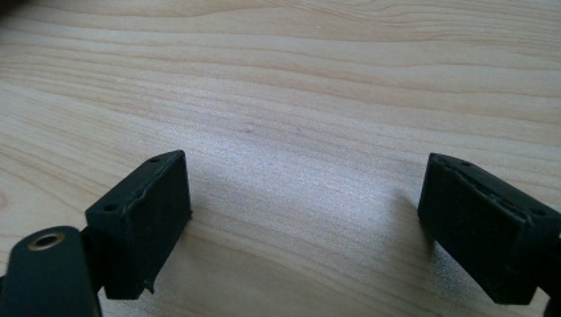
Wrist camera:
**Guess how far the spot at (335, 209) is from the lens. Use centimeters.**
About 10.2 centimeters.

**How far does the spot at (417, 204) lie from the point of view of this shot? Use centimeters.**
It's about 10.3 centimeters away.

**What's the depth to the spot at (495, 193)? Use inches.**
About 2.6 inches from the camera.

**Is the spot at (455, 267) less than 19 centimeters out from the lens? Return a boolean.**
True

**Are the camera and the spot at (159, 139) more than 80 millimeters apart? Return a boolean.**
True

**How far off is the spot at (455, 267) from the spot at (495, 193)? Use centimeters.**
Just about 4.0 centimeters.

